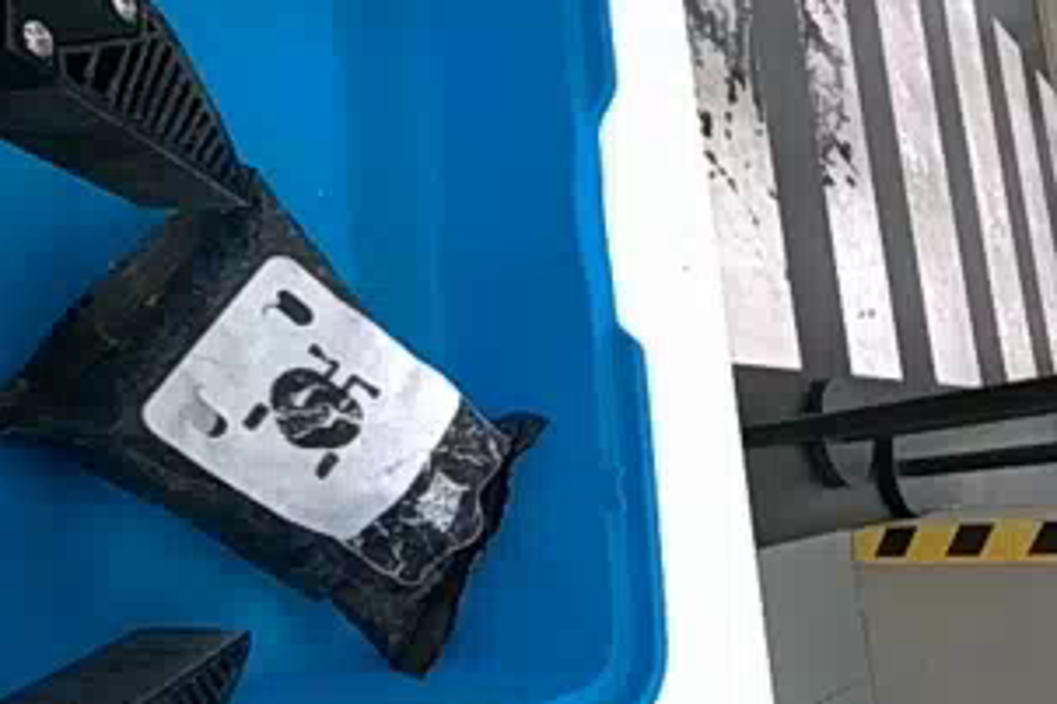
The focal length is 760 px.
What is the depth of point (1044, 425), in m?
3.869
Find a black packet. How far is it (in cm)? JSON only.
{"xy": [218, 380], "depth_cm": 18.0}
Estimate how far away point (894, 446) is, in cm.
241.2
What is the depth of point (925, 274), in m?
2.938
